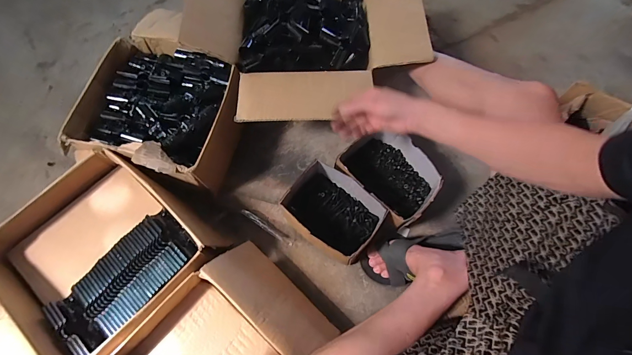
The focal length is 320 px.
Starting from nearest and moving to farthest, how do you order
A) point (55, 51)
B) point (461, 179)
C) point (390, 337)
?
1. point (390, 337)
2. point (461, 179)
3. point (55, 51)

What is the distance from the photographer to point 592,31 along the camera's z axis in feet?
3.282

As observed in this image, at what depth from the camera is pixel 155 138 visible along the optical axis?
706mm

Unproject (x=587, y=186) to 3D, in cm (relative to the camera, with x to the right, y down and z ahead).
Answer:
(33.8, 1.1, 39.5)

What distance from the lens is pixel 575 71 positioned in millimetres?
942

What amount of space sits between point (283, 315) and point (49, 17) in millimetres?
1102

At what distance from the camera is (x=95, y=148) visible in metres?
0.657

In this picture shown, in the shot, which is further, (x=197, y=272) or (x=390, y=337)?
(x=197, y=272)

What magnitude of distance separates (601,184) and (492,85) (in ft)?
0.959

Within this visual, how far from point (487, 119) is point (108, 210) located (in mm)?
722

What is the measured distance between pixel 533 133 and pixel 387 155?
36.7 centimetres

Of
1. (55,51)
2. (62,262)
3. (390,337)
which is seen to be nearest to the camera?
(390,337)

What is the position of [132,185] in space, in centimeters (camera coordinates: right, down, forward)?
(-38.7, 1.7, 66.6)

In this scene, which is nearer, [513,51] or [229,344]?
[229,344]

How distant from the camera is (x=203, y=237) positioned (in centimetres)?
60.6

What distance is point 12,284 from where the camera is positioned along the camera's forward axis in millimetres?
569

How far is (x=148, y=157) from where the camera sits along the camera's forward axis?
0.616 m

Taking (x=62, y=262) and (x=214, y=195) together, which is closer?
(x=62, y=262)

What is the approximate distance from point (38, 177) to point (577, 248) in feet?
3.525

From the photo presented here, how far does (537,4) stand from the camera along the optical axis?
1027 millimetres

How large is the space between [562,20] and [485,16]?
259 mm

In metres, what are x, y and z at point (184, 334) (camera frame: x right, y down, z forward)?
(-0.237, 0.282, 0.570)

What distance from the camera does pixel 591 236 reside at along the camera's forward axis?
0.460 meters
